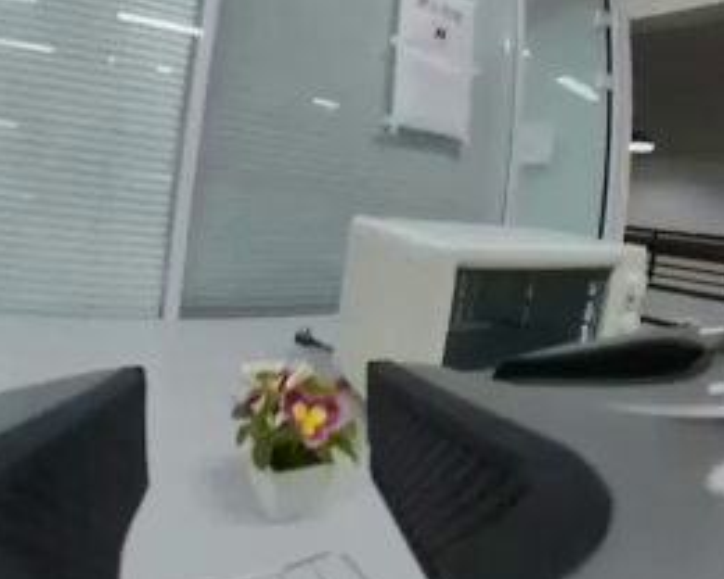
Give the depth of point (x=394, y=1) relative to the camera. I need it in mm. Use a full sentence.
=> The estimated depth of point (x=394, y=1) from the camera is 951 millimetres.
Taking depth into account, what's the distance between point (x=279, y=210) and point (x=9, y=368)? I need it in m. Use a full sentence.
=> Point (x=279, y=210) and point (x=9, y=368) sit about 0.625 metres from each other.
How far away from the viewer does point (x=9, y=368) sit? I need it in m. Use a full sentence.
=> Seen from the camera, point (x=9, y=368) lies at a depth of 0.473 metres.
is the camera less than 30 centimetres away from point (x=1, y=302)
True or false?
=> false
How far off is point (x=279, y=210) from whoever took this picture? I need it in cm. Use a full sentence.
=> The depth of point (x=279, y=210) is 92.4 centimetres.
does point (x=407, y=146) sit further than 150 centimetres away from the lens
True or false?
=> false
